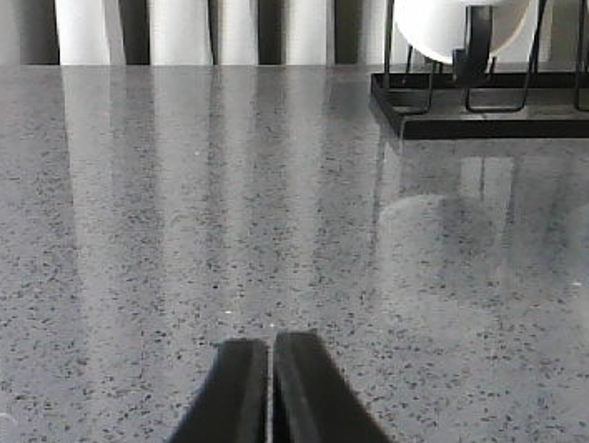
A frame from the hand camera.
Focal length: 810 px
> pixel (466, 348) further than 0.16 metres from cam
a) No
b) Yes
b
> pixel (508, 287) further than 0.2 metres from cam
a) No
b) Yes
b
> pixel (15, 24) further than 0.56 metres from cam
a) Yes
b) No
a
